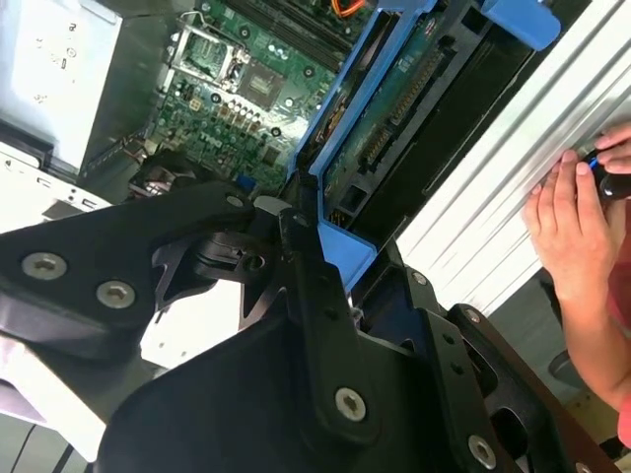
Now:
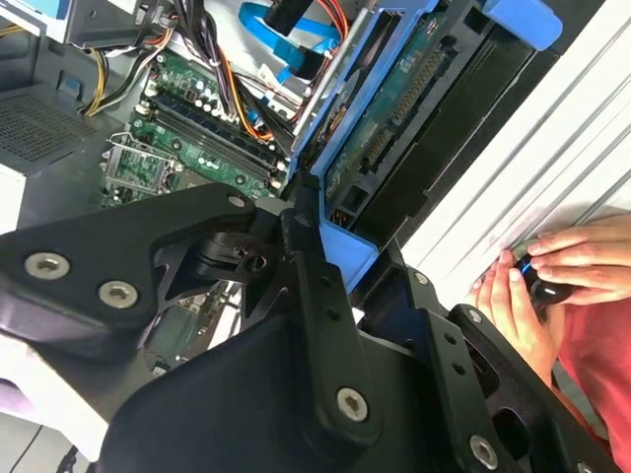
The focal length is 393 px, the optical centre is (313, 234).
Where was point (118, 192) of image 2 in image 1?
[181, 86]
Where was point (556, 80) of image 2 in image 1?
out of view
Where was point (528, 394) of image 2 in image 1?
on the gripper
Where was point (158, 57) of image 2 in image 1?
out of view
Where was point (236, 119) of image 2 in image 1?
out of view
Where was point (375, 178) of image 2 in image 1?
moved
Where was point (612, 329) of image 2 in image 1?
out of view
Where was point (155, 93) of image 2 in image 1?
out of view
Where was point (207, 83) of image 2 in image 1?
out of view
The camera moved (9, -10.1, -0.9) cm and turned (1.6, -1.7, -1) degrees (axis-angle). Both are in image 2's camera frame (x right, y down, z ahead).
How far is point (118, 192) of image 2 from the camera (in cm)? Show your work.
Same point in image 1: (181, 86)
Lens distortion: small
Without the rotation = (181, 86) rotated by (-1.6, 1.7, 1) degrees = (198, 98)
Parallax in y = 98 - 192 = -94 px
Pixels from centre = 98 - 234 = -136 px
Depth = (focal length × move down - pixels from centre × move ahead) / parallax = (393 × (-10.1) - (-136) × (-0.9)) / (-94) = (-3969.3 - 122.4) / (-94) = -4091.7 / (-94) = 43.5 cm
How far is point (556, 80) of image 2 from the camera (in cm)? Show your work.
Same point in image 1: out of view, so can't triangulate
Depth ≈ 37.2 cm
